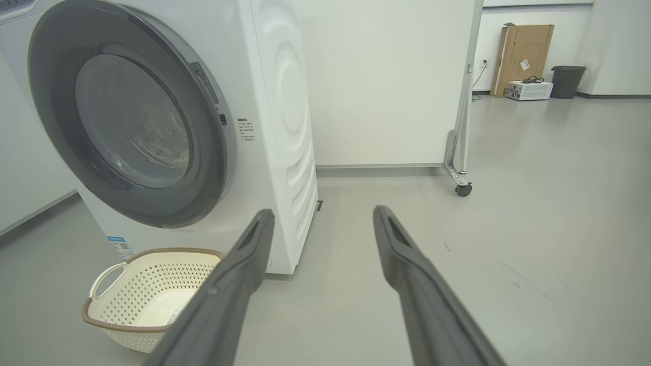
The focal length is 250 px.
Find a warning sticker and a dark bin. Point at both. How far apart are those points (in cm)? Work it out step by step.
Warning sticker: pixel (118, 242), depth ≈ 75.7 cm
Dark bin: pixel (568, 74), depth ≈ 244.6 cm
Gap in the image plane ≈ 333.8 cm
Depth gap = 244.6 − 75.7 = 168.9 cm
Distance = √(gap in the image plane² + depth gap²) = √(333.8² + 168.9²) = 374.1 cm
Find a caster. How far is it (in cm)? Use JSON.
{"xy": [462, 189], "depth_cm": 103.4}
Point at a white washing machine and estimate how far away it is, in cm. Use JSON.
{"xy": [168, 88], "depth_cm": 46.5}
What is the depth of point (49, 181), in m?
1.175
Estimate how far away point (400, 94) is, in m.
1.055
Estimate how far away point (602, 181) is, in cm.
105.3
